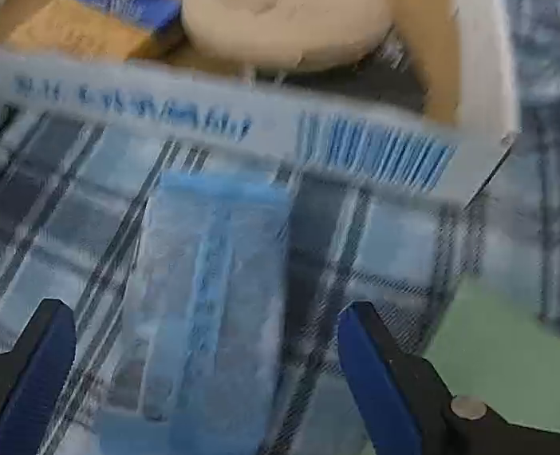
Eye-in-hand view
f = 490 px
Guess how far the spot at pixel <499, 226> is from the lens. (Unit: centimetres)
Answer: 16.6cm
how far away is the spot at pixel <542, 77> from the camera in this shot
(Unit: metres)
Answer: 0.201m
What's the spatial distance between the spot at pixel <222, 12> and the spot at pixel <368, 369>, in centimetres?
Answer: 12.7cm
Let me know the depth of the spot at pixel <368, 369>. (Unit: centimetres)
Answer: 9.9cm
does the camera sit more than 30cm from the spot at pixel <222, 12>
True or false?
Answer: false
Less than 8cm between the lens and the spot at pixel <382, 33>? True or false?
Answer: false
